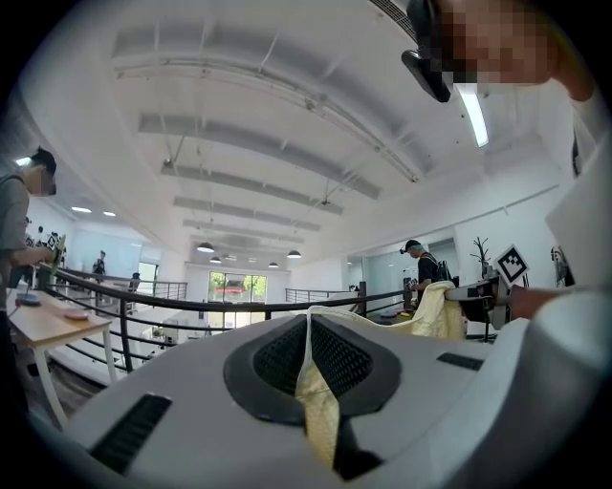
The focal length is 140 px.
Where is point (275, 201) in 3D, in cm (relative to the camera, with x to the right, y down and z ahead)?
(-100.4, -136.0, 435.5)

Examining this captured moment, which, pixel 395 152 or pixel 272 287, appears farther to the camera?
pixel 272 287

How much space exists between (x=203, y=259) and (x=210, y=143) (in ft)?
17.466

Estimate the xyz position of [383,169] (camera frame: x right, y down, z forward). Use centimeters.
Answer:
(171.6, -169.6, 283.1)

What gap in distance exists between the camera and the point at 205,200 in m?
4.013

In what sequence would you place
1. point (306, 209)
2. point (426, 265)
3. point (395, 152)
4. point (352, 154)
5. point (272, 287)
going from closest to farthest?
point (426, 265), point (395, 152), point (352, 154), point (306, 209), point (272, 287)

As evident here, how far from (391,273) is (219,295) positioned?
289.54 inches

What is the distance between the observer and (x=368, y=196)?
3.601 metres

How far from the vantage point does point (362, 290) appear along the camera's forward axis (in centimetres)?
391.2

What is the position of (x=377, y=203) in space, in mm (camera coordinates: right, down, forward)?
(2066, -1210, 3983)

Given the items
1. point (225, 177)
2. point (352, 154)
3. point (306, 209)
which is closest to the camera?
point (352, 154)

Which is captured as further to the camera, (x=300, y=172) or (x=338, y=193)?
(x=338, y=193)

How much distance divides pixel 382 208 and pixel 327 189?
1.673 m

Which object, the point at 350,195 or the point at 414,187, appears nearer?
the point at 414,187

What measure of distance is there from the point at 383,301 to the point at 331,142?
4663 mm

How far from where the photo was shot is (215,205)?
169.70 inches

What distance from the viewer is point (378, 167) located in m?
2.798

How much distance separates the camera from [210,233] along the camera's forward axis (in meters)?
5.651

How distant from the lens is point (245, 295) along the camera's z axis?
20.501 feet

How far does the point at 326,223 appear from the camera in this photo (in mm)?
5832

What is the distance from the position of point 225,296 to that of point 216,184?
490.3cm

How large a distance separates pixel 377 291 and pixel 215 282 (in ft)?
23.077

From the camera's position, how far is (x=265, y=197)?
13.618 feet
